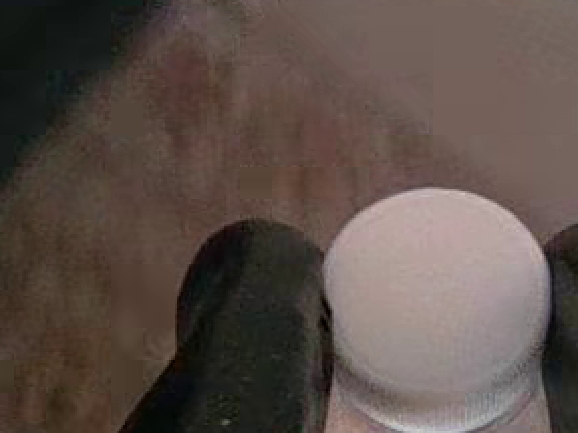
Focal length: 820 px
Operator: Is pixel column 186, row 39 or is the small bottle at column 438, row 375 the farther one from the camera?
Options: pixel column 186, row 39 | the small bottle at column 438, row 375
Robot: pixel column 186, row 39
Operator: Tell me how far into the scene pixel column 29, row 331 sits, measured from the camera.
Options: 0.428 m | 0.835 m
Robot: 0.835 m
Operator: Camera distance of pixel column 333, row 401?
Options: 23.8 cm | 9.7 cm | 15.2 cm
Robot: 9.7 cm
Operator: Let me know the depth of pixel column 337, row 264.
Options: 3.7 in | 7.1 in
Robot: 3.7 in
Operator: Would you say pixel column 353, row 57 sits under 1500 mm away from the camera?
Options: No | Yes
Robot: Yes
